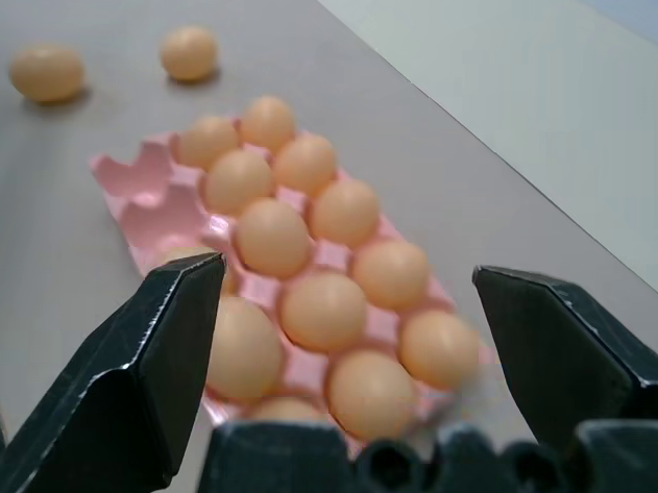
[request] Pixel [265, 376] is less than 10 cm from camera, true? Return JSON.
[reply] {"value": false}
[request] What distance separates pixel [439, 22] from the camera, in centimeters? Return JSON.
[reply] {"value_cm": 49.7}
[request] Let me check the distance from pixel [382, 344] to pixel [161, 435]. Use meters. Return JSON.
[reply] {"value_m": 0.159}
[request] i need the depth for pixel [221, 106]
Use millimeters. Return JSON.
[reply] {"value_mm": 347}
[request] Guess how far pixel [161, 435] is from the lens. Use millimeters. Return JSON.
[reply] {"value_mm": 62}
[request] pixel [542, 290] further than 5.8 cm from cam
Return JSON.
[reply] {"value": true}
